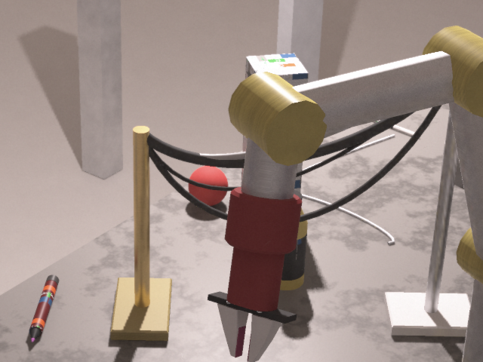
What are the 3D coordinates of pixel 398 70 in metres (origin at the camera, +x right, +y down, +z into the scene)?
(0.141, -0.099, 1.109)

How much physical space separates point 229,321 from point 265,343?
0.040 metres

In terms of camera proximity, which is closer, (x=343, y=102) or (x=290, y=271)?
(x=343, y=102)

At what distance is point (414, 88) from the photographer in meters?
1.105

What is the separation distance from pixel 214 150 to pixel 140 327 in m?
2.390

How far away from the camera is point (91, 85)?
352.7 centimetres

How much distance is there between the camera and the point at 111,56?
3.495 metres

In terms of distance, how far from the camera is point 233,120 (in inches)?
44.42

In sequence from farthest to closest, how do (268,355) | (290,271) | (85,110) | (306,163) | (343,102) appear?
(85,110), (306,163), (290,271), (268,355), (343,102)

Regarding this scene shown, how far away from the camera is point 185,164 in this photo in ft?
12.313

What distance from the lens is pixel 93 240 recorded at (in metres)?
1.660

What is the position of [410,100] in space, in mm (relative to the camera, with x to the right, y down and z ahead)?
(152, -72, 1109)

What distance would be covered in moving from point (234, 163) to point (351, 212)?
14.77 inches

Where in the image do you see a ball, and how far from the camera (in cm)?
[210,179], 171.9 cm

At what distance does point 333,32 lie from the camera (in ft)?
15.511

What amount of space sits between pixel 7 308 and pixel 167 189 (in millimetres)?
2104

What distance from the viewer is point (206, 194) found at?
1.720 m

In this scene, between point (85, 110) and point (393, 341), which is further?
point (85, 110)
